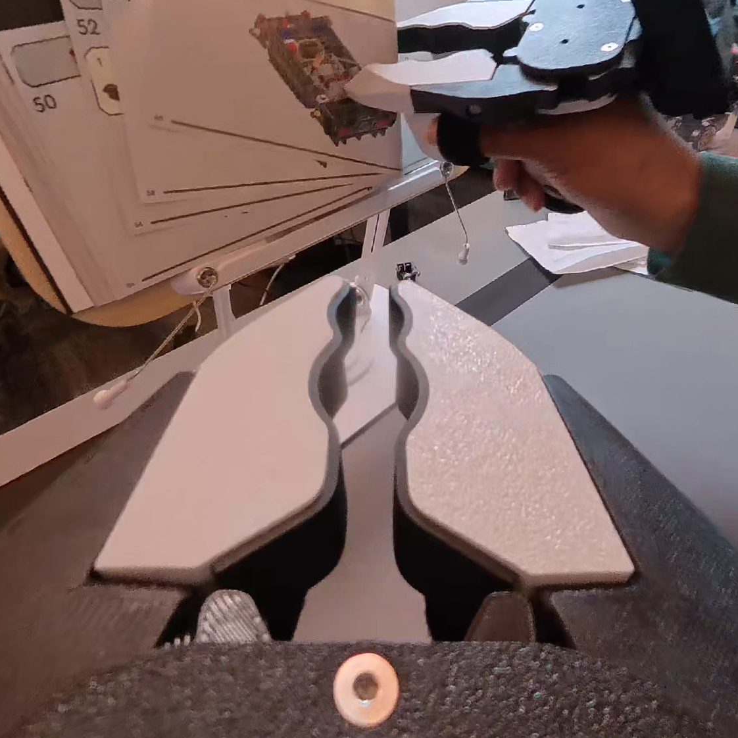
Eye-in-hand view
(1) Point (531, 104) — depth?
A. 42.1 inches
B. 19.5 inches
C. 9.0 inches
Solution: C
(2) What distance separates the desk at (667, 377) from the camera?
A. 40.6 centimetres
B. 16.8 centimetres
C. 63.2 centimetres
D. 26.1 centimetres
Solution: A
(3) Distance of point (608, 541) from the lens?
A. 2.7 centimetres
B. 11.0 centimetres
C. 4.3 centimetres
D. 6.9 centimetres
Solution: D
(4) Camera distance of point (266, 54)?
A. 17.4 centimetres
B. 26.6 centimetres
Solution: B
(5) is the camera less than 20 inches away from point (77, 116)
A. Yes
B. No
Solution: A
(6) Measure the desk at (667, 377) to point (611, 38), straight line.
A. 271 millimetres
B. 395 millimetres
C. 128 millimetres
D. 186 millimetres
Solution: A
